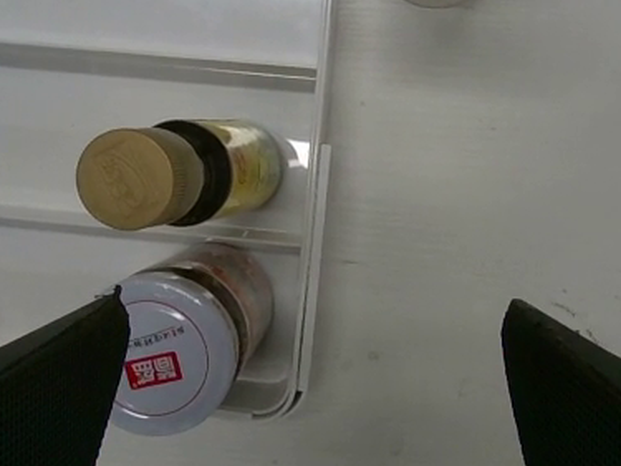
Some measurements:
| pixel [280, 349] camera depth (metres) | 0.338 |
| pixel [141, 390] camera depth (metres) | 0.243 |
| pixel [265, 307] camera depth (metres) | 0.316 |
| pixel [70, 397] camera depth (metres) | 0.120 |
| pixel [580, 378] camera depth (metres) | 0.099 |
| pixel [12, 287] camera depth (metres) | 0.349 |
